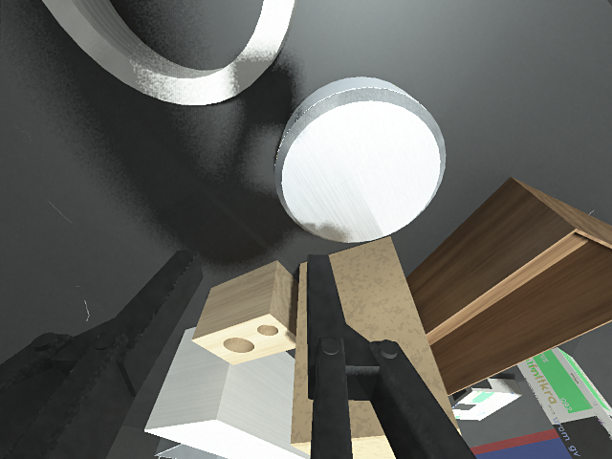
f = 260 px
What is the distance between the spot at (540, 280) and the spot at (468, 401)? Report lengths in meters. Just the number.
0.245
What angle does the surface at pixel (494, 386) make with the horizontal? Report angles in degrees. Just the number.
90
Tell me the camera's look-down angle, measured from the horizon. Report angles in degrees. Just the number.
51
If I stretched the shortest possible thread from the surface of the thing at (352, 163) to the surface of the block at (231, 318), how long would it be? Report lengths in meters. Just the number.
0.062
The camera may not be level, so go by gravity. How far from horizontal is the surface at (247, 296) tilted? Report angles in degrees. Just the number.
90
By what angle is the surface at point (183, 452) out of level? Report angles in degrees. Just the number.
90
